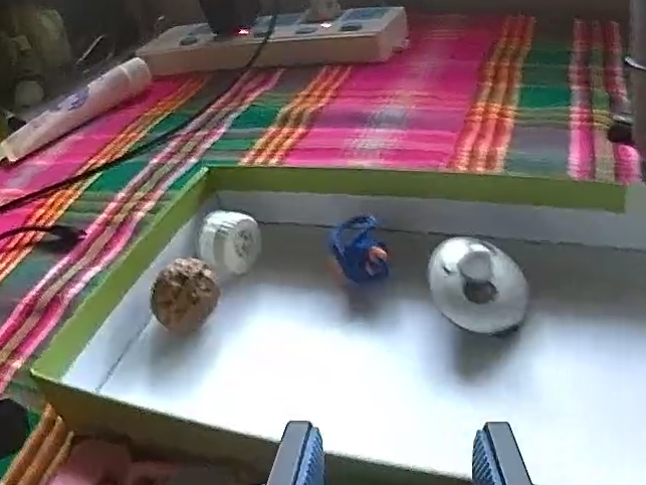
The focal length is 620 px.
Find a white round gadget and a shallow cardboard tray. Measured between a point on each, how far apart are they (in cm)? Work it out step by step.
White round gadget: at (231, 238), depth ~ 27.3 cm
Shallow cardboard tray: at (622, 379), depth ~ 21.1 cm
Difference across the image ~ 16.5 cm
Depth difference = 27.3 - 21.1 = 6.2 cm
Straight-line distance = sqrt(difference across the image**2 + depth difference**2) = sqrt(16.5**2 + 6.2**2) = 17.6 cm
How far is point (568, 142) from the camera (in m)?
0.343
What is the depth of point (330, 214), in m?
0.299
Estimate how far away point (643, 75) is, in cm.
27.4
